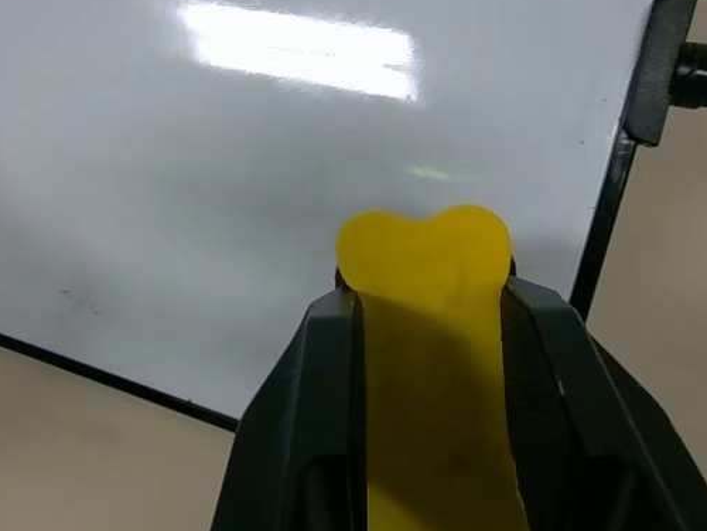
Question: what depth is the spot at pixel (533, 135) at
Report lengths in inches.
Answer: 4.4

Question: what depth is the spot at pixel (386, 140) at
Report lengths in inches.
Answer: 4.7

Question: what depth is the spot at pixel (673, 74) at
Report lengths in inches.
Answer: 4.1

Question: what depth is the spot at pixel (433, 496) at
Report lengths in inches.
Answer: 3.7

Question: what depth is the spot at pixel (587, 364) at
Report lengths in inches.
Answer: 2.8

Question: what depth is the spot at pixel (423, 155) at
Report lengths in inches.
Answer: 4.7

